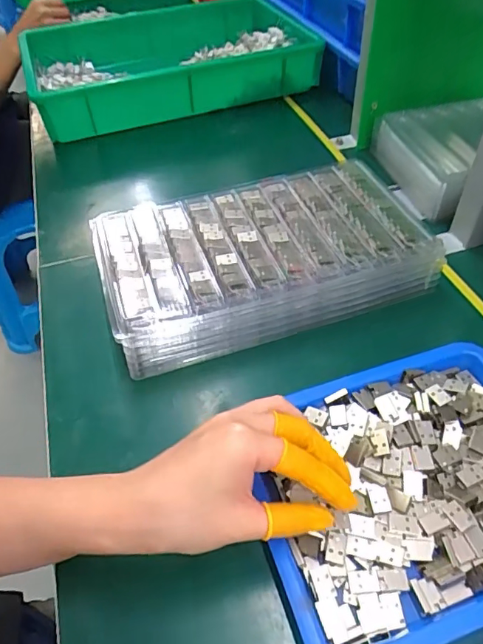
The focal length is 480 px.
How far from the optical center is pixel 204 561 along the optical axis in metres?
0.322

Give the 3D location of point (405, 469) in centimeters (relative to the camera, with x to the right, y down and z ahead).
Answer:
(11.1, 10.0, 33.0)

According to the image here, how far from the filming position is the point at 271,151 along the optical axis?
0.746 metres

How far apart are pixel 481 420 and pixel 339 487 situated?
0.138 metres

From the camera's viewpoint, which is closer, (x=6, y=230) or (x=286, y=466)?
(x=286, y=466)

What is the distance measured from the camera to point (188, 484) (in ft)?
0.848

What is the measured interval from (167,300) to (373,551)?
0.781ft

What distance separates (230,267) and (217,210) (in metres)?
0.085

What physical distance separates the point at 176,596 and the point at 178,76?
2.071 ft

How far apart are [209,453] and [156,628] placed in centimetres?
12.6

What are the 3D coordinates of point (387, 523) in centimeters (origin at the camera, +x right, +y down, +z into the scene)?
(9.4, 13.0, 31.2)

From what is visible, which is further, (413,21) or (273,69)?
(273,69)

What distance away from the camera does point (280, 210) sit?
1.566ft

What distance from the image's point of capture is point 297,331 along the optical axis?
0.439 metres

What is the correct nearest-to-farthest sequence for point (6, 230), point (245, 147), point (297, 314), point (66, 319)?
point (297, 314) → point (66, 319) → point (245, 147) → point (6, 230)

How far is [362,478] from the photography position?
33.2cm

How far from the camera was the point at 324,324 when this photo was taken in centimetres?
44.4

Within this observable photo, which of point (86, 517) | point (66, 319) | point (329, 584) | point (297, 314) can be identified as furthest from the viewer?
point (66, 319)

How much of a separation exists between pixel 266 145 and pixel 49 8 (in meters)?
0.543

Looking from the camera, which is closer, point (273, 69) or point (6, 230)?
point (273, 69)

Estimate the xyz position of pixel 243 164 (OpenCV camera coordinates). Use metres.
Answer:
(0.003, -0.237, 0.728)

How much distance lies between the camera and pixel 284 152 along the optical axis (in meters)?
0.766

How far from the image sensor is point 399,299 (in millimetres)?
454
